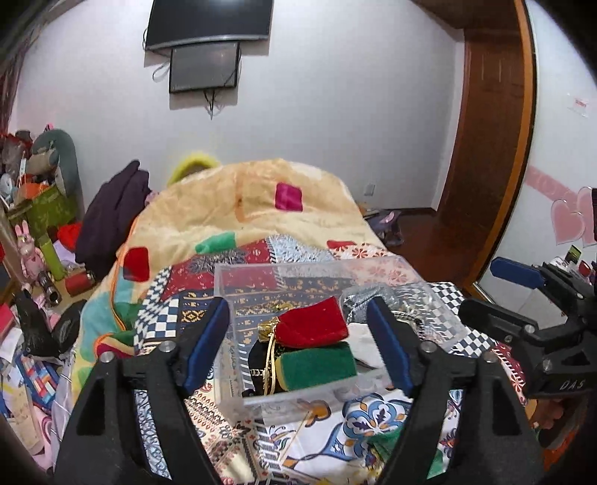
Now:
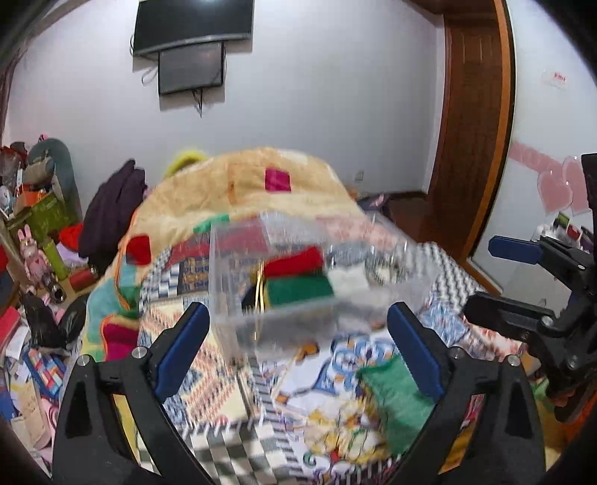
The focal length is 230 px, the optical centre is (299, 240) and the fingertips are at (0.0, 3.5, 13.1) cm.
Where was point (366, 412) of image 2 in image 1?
[374, 476]
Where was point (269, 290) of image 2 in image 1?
[282, 364]
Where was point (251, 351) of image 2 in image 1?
[259, 415]
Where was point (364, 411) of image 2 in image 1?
[373, 479]
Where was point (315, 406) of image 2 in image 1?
[323, 471]
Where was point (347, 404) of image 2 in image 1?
[356, 472]
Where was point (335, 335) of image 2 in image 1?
[348, 397]
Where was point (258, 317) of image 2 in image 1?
[268, 395]
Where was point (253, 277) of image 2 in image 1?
[264, 333]
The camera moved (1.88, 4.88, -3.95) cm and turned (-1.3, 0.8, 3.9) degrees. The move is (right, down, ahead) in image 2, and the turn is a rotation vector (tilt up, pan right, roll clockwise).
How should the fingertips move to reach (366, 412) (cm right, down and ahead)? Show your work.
Match in image 1: (374, 476)
Lens distortion: too large to triangulate
Depth by eye ~ 15.7 cm
Right of the camera ~ 6.1 cm
Down from the camera ~ 15.4 cm
Offset = (right, down, depth) - fingertips = (6.1, 15.4, 15.7) - (0.0, 3.5, 13.1) = (6.1, 11.9, 2.6) cm
Would closing now pinch that exact spot? no
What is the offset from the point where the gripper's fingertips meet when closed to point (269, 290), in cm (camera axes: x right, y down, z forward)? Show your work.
Match in image 1: (282, 364)
Lens distortion: too large to triangulate
Depth by eye ~ 19.5 cm
Right of the camera = (x - centre x) * depth / focal length = (269 - 299) * 19.5 / 230 = -2.5 cm
Down from the camera = (y - centre y) * depth / focal length = (290 - 240) * 19.5 / 230 = 4.2 cm
Offset = (right, down, depth) - fingertips = (-2.5, 4.2, 19.5) - (0.0, 3.5, 13.1) = (-2.5, 0.7, 6.4) cm
Would closing now pinch that exact spot? no
